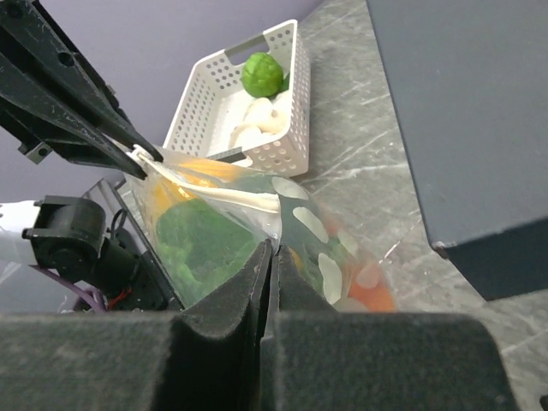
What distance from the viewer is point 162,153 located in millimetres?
252

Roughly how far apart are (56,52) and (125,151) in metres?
0.070

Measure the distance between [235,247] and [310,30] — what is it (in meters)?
0.677

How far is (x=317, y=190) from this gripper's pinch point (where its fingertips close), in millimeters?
336

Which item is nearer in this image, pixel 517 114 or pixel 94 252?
pixel 517 114

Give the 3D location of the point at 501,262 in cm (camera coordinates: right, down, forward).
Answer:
(5.7, 1.4, 9.0)

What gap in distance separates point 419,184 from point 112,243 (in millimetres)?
485

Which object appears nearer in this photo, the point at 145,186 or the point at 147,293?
the point at 145,186

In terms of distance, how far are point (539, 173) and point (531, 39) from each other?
42mm

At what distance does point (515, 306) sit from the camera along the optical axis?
300 millimetres

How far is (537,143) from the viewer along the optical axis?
81 mm

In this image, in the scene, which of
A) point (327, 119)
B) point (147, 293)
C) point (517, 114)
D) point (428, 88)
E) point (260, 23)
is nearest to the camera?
point (517, 114)

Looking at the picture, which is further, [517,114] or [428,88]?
[428,88]

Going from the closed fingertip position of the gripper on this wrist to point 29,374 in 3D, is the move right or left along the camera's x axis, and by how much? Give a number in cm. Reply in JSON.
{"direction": "left", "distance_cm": 2.0}

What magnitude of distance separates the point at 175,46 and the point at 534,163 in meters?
0.755

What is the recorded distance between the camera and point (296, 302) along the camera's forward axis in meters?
0.085

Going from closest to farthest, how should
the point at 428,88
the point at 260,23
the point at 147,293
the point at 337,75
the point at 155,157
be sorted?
the point at 428,88
the point at 155,157
the point at 147,293
the point at 337,75
the point at 260,23

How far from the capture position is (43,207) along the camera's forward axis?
1.454 feet

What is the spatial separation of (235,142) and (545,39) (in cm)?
44.7

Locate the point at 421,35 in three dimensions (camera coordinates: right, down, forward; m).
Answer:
(0.051, -0.059, 0.125)

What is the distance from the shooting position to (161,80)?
739 millimetres

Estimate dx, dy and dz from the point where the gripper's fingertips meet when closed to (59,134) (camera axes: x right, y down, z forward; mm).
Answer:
(-142, -65, 101)

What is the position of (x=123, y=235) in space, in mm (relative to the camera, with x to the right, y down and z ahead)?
(-241, 47, 604)

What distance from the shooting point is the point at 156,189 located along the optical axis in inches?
9.20

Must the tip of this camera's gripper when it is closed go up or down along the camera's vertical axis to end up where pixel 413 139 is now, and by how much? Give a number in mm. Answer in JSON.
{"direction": "up", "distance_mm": 37}

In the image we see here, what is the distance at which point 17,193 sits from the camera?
2.264 feet

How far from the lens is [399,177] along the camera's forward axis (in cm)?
43.1
